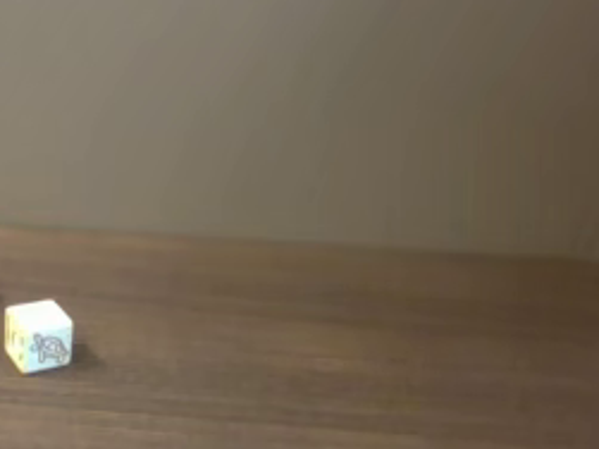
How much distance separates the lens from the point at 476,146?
0.692 metres

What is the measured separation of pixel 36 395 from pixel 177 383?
83 mm

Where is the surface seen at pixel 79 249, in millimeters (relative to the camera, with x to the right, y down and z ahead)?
(-168, 19, 579)

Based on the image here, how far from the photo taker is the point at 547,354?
57.3 centimetres

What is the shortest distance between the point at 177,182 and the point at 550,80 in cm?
30.7

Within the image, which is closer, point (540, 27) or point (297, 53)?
point (297, 53)

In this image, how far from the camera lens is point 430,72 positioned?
2.148 feet

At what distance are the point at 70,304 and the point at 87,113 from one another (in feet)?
0.551

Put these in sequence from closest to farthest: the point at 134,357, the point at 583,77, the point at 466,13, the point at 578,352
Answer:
the point at 134,357 < the point at 578,352 < the point at 466,13 < the point at 583,77

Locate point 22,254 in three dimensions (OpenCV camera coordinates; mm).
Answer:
(-205, 22, 551)

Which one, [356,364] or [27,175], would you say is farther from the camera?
[27,175]

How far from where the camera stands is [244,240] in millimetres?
655

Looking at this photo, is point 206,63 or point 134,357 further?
point 206,63

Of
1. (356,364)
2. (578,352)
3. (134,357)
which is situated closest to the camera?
(134,357)

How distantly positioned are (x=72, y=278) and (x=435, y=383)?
9.81 inches

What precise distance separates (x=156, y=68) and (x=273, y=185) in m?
0.139

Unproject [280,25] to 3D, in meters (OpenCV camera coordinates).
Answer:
(-0.017, -0.151, 0.605)

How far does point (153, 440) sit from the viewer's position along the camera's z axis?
1.279 ft

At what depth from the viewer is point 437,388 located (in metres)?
0.501

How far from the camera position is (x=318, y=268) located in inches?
24.88

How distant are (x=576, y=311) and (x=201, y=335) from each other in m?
0.304

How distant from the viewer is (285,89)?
2.055ft

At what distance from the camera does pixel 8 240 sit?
1.863 feet
